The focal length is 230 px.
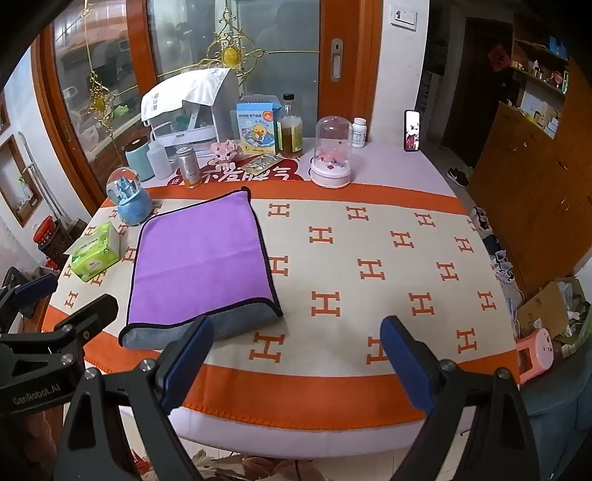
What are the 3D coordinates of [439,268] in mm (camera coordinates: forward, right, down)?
(398, 292, 30)

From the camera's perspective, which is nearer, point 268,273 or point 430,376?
point 430,376

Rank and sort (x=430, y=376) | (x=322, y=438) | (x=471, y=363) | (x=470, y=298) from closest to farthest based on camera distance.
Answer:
1. (x=430, y=376)
2. (x=322, y=438)
3. (x=471, y=363)
4. (x=470, y=298)

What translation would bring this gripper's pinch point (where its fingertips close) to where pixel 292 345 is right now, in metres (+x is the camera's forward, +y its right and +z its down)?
(0.191, -0.008, 0.100)

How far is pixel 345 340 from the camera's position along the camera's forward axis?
0.323 metres

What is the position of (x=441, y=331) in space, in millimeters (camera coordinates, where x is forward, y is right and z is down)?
(320, 251, 134)

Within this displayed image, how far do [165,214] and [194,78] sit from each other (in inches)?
16.42

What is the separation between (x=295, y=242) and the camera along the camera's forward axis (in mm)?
443

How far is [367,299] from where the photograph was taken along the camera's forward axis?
0.365 metres

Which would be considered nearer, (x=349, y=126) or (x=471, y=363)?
(x=471, y=363)

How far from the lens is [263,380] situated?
287 millimetres

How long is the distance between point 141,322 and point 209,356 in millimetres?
154

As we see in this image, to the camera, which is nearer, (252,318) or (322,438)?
(322,438)

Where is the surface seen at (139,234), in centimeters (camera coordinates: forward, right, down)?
(46.7, -39.4, -5.1)

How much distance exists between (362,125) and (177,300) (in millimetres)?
722

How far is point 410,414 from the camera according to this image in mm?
241

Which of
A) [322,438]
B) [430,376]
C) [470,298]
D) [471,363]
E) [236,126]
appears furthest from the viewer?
[236,126]

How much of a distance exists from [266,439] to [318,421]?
7.8 cm

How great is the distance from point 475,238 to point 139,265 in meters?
0.801

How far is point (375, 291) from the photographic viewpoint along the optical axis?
1.227ft

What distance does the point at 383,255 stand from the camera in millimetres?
421

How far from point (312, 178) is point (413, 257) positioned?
32.0cm

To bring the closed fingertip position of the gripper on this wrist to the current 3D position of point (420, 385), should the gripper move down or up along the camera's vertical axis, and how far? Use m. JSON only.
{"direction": "down", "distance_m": 0.017}

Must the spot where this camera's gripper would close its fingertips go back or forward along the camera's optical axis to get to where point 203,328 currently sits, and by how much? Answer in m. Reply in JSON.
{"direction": "back", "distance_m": 0.022}

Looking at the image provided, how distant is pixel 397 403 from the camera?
0.256 m

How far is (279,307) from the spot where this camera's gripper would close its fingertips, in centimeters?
23.2

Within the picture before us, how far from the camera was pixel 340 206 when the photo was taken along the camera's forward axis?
0.506 metres
